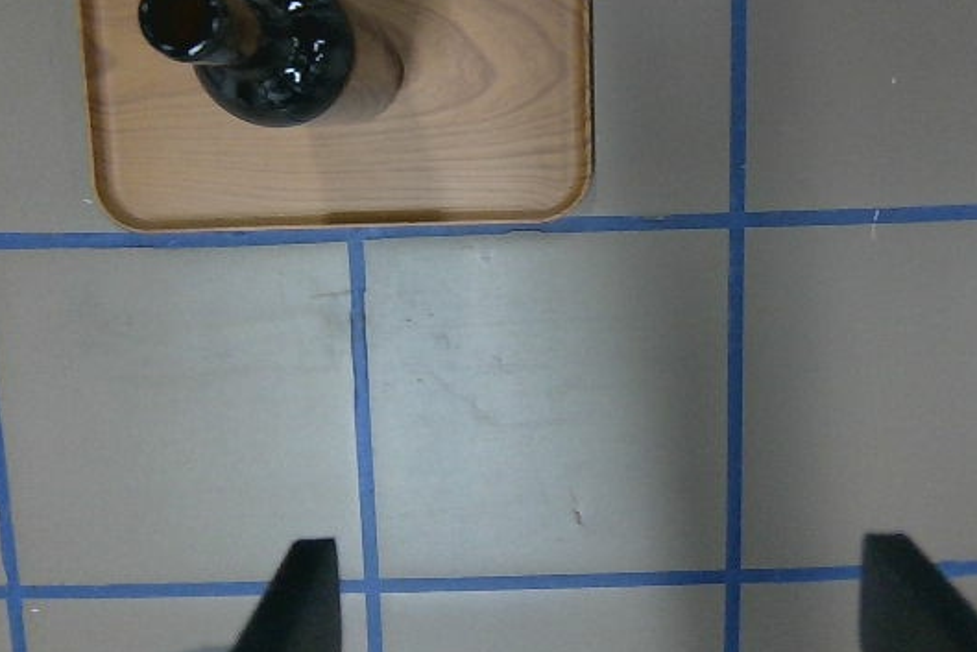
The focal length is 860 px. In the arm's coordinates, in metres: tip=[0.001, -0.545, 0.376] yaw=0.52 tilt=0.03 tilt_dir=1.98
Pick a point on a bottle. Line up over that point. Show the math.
Bottle: pixel (283, 56)
Spot straight below the gripper: (550, 288)
Offset right in the image: about -0.110 m
Offset up in the image: about 0.123 m
Image right, in the arm's axes = (cos(yaw), sin(yaw)) = (cos(0.52), sin(0.52)) = (0.868, 0.497)
Image up, in the arm's axes = (-sin(yaw), cos(yaw)) = (-0.497, 0.868)
Move = offset right * image right + offset up * image up = -0.110 * (0.868, 0.497) + 0.123 * (-0.497, 0.868) = (-0.157, 0.052) m
New position = tip + move = (0.001, -0.545) + (-0.157, 0.052) = (-0.156, -0.493) m
Length of the move = sqrt((-0.157)^2 + 0.052^2) = 0.165 m
Lined up before the move (within 0.02 m)? 0.165 >= 0.02, so no
